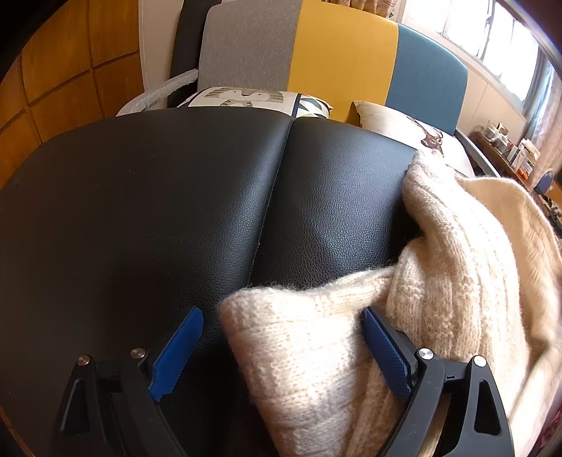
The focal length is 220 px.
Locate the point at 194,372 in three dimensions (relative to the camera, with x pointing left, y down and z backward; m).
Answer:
(0.051, 0.073, -0.104)

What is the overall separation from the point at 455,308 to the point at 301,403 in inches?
3.46

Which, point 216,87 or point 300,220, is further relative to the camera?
point 216,87

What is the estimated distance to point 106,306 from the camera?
0.116 meters

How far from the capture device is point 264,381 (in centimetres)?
7.8

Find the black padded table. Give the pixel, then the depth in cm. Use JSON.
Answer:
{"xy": [158, 211], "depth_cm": 16.8}

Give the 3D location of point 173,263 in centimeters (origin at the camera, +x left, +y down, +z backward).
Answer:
(7.7, 1.1, -14.3)

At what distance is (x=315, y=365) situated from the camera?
8.5 cm

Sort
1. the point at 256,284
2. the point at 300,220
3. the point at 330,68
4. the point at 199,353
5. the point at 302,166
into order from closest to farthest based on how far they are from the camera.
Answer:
1. the point at 199,353
2. the point at 256,284
3. the point at 300,220
4. the point at 302,166
5. the point at 330,68

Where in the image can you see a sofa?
[337,60]

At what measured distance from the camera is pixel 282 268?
15.2cm

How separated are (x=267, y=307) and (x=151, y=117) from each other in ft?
1.277

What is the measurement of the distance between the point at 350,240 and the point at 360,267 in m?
0.026

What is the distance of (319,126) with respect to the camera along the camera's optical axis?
0.945 feet

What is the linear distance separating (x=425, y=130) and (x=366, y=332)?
0.785 metres

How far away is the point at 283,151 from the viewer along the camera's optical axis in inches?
9.68

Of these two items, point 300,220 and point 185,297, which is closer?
point 185,297

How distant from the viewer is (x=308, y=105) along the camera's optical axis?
55.5 cm

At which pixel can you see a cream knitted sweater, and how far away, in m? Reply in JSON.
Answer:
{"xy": [457, 281], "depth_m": 0.088}

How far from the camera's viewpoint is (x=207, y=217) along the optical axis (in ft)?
0.554
